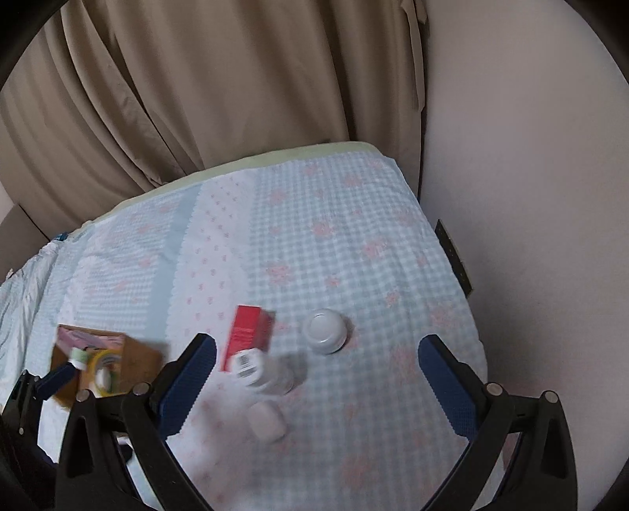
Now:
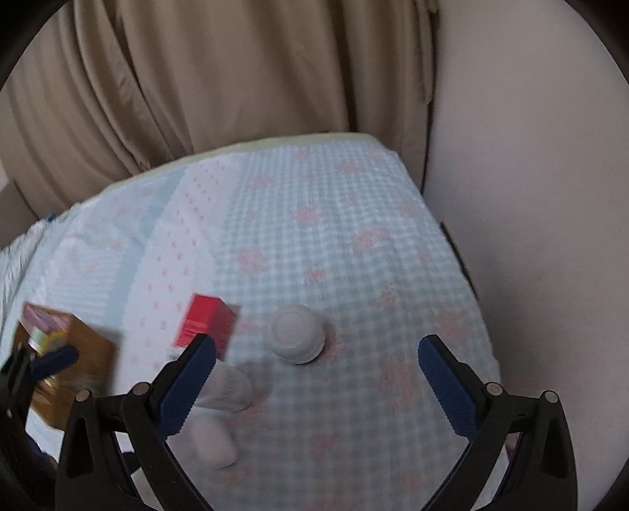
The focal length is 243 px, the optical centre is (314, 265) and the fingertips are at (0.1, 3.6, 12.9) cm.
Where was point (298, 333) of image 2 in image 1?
[327, 330]
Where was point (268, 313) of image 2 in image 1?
[300, 316]
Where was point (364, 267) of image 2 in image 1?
[372, 273]
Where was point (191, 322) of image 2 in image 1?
[238, 328]
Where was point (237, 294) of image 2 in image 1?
[271, 302]
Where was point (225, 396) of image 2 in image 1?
[273, 383]
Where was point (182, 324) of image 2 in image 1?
[231, 330]
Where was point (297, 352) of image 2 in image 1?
[327, 345]
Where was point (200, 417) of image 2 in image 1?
[253, 403]
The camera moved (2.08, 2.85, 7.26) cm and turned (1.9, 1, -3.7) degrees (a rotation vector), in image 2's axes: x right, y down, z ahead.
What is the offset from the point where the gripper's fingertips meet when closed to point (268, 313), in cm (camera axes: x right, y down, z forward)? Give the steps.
In image 1: (300, 316)
Lens distortion: small
Without the rotation = (300, 316) rotated by (-1.9, -1, 3.7) degrees = (292, 323)
Disparity in x = 292 - 268 = 24 px
Pixels from centre = 292 - 314 = -22 px
Depth = (focal length × move right - pixels from centre × move ahead) / disparity = (243 × 2.08 - (-22) × 7.26) / 24 = (505.44 - (-159.72)) / 24 = 665.16 / 24 = 27.7 cm
Right of the camera ≈ -5.4 cm
Down from the camera ≈ 5.7 cm
From the fingertips = (right, down, depth) - fingertips = (-5.4, 5.7, 27.7) - (0.1, 3.6, 12.9) = (-5.5, 2.1, 14.8) cm
Between the fingers? no
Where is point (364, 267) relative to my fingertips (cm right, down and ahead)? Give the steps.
In image 1: (372, 273)
Lens distortion: small
Without the rotation = (372, 273) rotated by (-1.9, -1, 3.7) degrees = (367, 285)
Disparity in y = 285 - 267 = 18 px
Pixels from centre = 285 - 265 = 20 px
Depth = (focal length × move down - pixels from centre × move ahead) / disparity = (243 × 2.85 - 20 × 7.26) / 18 = (692.55 - 145.2) / 18 = 547.35 / 18 = 30.4 cm
Right of the camera = (x - centre x) × depth / focal length = (364 - 314) × 30.4 / 243 = 6.3 cm
Down from the camera = (y - centre y) × depth / focal length = (267 - 265) × 30.4 / 243 = 0.3 cm
From the fingertips = (right, down, depth) - fingertips = (6.3, 0.3, 30.4) - (0.1, 3.6, 12.9) = (6.2, -3.3, 17.5) cm
Between the fingers? no
